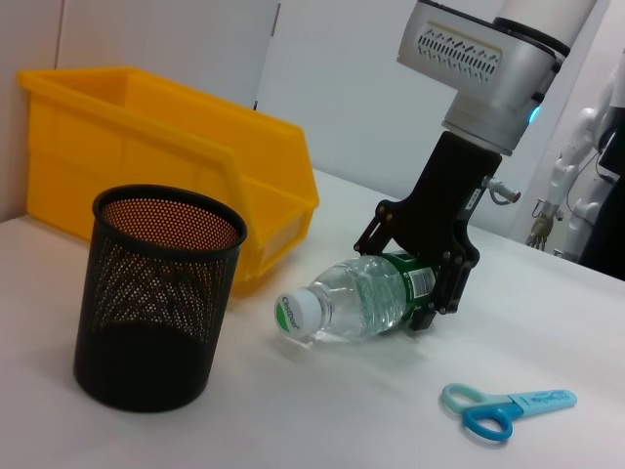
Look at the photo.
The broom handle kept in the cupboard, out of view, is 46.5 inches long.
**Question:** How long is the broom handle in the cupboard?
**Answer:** 46.5 inches

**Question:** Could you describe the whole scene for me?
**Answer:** A robot arm with a black gripper is reaching down to a clear plastic bottle lying on its side on a white surface. To the left are a black mesh cup and a yellow open-fronted bin, and a pair of blue and green scissors lies at the lower right. Pale panels stand behind them, with more robotic-looking equipment in the background on the right.

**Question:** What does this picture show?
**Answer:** It shows a robot gripper at a plastic bottle on a white table, with a yellow bin, a black mesh cup and a pair of scissors nearby.

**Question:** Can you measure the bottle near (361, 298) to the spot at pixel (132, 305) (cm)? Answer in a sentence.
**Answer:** As the crow flies, the bottle near (361, 298) to the spot at pixel (132, 305) is 18.1 cm.

